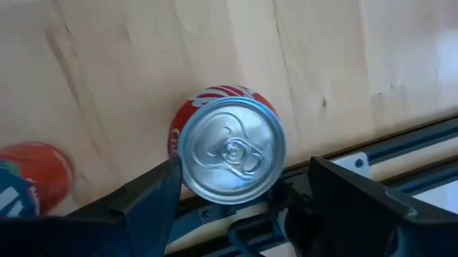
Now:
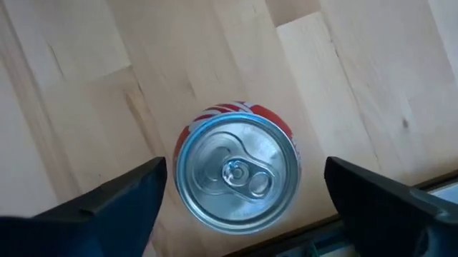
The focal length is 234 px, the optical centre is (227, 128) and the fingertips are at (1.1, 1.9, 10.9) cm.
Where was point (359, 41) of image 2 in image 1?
[298, 21]
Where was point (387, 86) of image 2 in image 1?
[315, 68]
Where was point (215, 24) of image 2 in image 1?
out of view
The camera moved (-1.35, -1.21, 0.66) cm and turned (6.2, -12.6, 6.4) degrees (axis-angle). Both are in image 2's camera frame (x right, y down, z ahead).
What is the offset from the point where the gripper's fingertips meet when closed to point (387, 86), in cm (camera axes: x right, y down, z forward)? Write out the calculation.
Match in image 1: (315, 68)
Lens distortion: small, but the shift is too small to rely on once the turn is undone
Estimated depth ≈ 22.2 cm
Right of the camera ≈ 15.4 cm
Down from the camera ≈ -4.0 cm
Offset = (right, down, depth) − fingertips = (15.4, -4.0, 22.2) − (1.1, 1.9, 10.9) = (14.3, -5.9, 11.3) cm
If I closed now, would that point be between the fingertips? no
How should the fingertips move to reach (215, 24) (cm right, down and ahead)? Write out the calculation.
Match in image 1: out of view, so can't triangulate
Estimated depth ≈ 22.3 cm
Right of the camera = (x − centre x) × depth ÷ focal length = (215 − 227) × 22.3 ÷ 234 = -1.1 cm
Down from the camera = (y − centre y) × depth ÷ focal length = (24 − 128) × 22.3 ÷ 234 = -9.9 cm
Offset = (right, down, depth) − fingertips = (-1.1, -9.9, 22.3) − (1.1, 1.9, 10.9) = (-2.2, -11.8, 11.4) cm
If I closed now, would that point be between the fingertips? no
